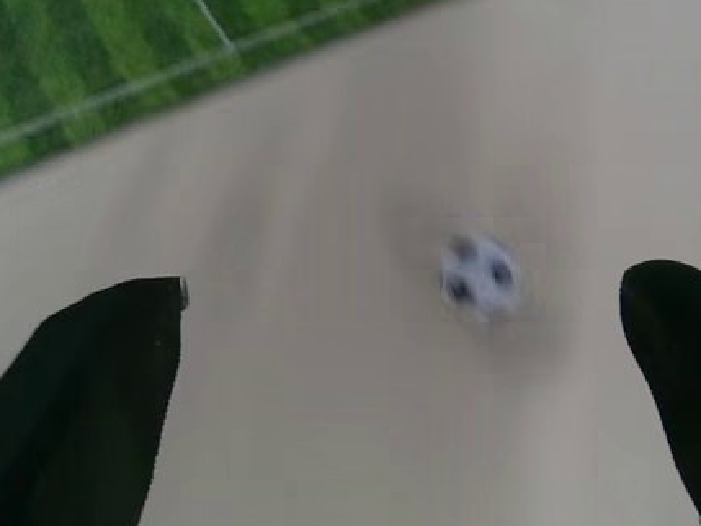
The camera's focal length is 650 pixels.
Prompt: More than 1.5 in wide: is that true of the ball?
1: Yes
2: No
Response: 2

Prompt: Tell me the distance between the camera and the ball.
1: 12.2 in
2: 7.4 in
Response: 2

